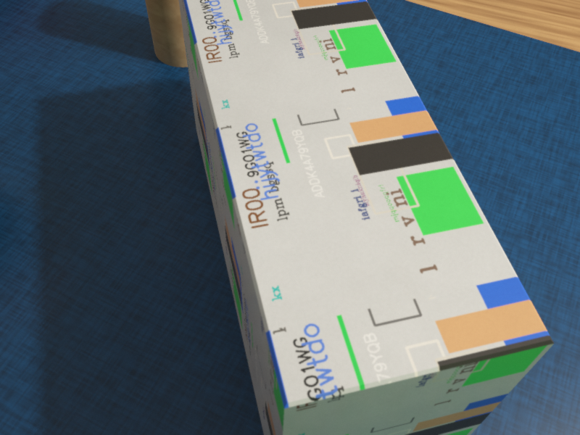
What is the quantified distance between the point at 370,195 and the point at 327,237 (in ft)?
0.061

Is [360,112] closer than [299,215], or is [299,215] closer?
[299,215]

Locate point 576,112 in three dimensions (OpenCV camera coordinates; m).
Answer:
(0.154, -0.057, 0.322)

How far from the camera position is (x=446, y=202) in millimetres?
161

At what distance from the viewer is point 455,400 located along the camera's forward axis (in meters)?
0.157

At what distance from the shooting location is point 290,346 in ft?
0.443

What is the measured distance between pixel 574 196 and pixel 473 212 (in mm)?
155

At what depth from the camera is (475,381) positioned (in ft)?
0.483

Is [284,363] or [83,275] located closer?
[284,363]

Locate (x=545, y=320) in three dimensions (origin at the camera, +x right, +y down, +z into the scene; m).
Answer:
(0.106, 0.042, 0.247)

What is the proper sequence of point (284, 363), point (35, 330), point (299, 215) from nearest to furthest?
point (284, 363) → point (299, 215) → point (35, 330)

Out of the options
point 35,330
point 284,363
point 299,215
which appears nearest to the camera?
point 284,363

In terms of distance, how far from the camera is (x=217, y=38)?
19.9cm

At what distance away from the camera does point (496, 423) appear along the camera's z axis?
221 mm

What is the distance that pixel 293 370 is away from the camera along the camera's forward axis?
0.132 m

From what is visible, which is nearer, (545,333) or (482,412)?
(545,333)

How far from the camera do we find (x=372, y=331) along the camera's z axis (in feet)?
0.452

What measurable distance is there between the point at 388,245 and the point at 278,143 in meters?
0.044

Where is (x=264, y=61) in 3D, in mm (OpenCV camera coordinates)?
(-8, -50, 193)

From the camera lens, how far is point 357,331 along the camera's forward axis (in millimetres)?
138

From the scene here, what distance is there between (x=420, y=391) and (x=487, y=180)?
173 millimetres

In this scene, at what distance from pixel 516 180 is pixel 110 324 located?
0.199m

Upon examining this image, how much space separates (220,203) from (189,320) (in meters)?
0.054
